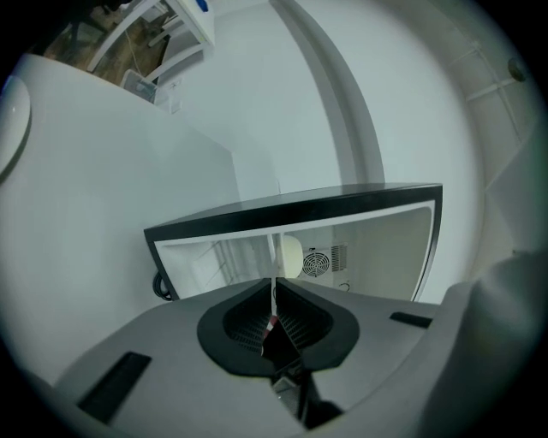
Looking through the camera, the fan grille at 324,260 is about 346 mm away.
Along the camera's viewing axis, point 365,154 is 560 mm out.
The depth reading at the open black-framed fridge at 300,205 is 124 mm.
